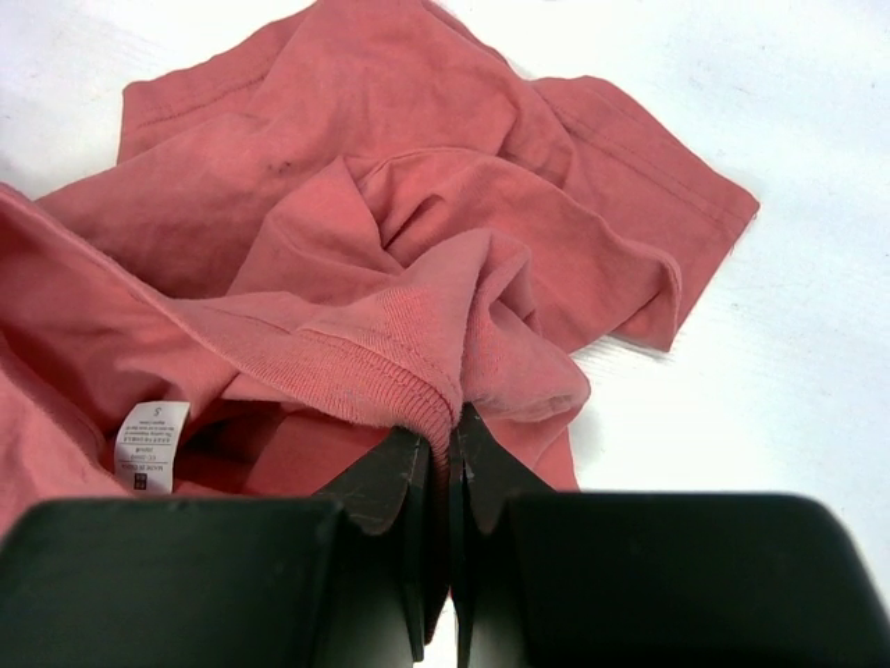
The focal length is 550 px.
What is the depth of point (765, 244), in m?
0.28
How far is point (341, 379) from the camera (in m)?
0.12
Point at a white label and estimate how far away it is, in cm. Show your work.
Pixel: (153, 425)
Endpoints: (117, 437), (175, 450)
Size in the image = sqrt((175 - 117)^2 + (450 - 437)^2) = 59 px
True size: about 2.0 cm
Depth = focal length * true size / size in the image = 550 * 2.0 / 59 = 18.6 cm
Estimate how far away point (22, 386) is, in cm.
18.4
